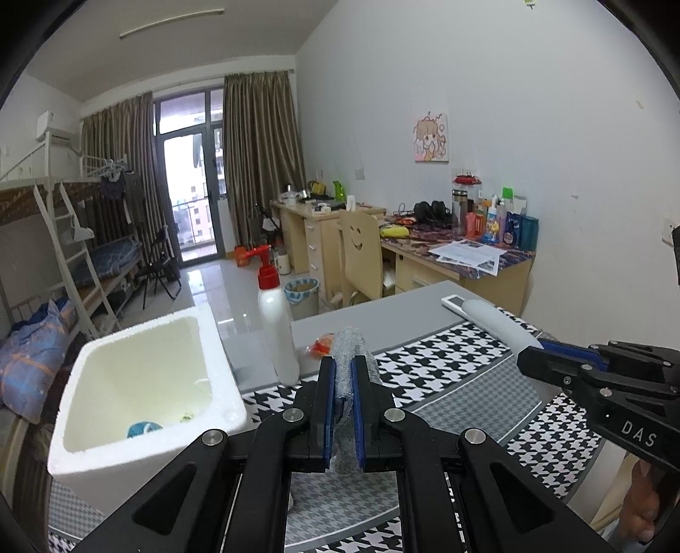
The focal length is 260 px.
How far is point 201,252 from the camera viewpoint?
3446mm

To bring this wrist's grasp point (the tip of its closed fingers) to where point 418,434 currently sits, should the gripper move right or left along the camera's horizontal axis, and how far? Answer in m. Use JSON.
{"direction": "right", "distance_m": 0.023}

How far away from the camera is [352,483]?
0.725 ft

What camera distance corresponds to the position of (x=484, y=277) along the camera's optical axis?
0.734 metres

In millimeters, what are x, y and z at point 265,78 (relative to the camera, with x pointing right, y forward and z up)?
(-1083, 2632, 3072)

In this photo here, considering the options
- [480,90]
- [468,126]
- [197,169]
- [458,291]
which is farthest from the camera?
[197,169]

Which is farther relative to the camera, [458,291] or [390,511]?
[458,291]

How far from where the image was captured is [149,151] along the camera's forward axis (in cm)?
237.7

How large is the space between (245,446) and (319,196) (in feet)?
9.837

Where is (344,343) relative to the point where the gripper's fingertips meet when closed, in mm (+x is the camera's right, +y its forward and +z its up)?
(2, 10, 9)

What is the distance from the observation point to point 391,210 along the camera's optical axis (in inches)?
73.91

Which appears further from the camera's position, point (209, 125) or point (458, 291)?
point (209, 125)

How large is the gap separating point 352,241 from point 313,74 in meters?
2.718

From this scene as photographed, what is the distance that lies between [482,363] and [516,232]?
87.4 centimetres

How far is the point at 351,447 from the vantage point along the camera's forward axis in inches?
4.15

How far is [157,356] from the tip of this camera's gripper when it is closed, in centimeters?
21.2

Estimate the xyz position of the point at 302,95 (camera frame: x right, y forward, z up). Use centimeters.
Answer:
(-53.9, 279.8, 275.0)

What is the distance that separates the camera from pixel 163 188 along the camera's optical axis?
278.7 centimetres

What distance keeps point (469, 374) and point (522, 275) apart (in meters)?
0.860

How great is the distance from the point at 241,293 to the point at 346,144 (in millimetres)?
1762

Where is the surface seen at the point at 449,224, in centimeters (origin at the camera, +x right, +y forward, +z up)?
(55.0, 123.4, 36.7)

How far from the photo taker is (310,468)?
0.065 m

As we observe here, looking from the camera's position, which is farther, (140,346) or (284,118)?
(284,118)

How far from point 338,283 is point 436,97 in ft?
4.796

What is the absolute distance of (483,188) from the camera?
109.7 cm

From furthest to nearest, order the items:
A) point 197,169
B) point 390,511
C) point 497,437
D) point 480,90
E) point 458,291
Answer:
point 197,169
point 480,90
point 458,291
point 497,437
point 390,511

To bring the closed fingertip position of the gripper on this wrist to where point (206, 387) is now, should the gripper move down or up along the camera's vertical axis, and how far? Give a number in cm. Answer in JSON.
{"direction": "down", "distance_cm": 6.9}
